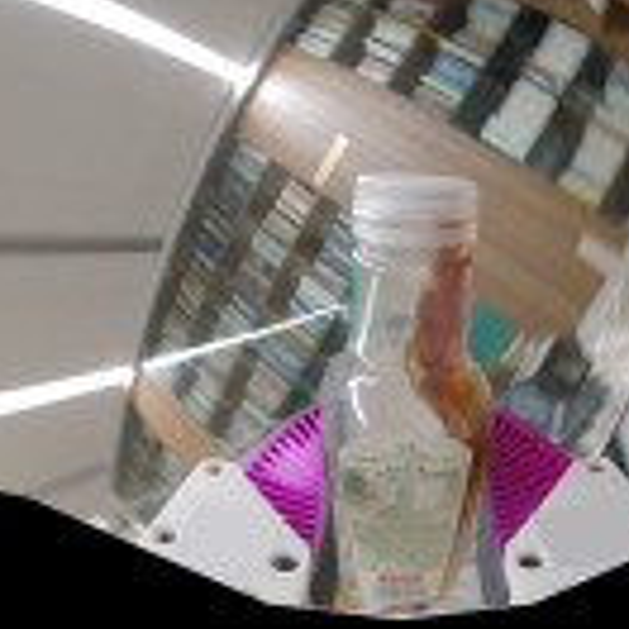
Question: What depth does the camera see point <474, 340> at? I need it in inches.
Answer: 87.6 in

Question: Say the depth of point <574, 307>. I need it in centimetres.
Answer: 191.0 cm

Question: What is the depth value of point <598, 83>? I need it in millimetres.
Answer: 1776 mm

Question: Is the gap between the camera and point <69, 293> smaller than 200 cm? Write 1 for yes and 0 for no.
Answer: 0

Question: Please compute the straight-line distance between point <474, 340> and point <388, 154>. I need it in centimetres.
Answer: 120.4 cm

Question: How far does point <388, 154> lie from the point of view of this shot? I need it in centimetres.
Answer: 231.5 cm

